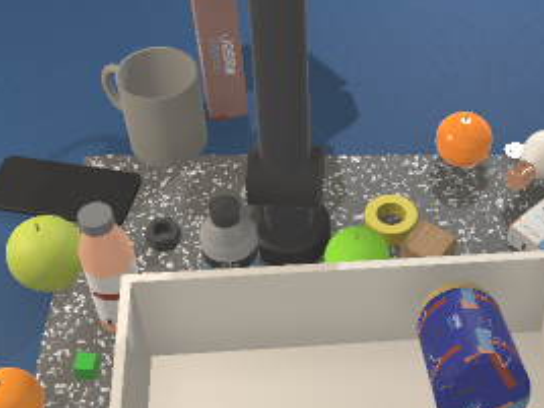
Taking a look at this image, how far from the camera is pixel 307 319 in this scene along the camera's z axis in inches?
37.19

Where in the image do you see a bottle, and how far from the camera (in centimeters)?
[228,236], 95.2 centimeters

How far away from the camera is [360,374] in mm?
952

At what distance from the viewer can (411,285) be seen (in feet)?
2.983

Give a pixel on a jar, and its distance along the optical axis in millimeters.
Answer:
(471, 360), 782 millimeters

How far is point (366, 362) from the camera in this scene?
960 mm

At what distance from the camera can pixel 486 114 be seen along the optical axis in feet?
3.904

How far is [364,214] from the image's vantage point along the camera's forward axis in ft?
3.585

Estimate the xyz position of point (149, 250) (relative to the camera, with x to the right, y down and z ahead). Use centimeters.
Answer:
(-12.8, 5.0, 107.6)

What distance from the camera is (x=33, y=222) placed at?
1.019 meters

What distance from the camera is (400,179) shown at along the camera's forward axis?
1124 millimetres

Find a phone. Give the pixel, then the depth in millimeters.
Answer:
[59,189], 1132 millimeters

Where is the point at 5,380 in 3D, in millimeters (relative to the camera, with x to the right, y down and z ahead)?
(-234, 157, 910)
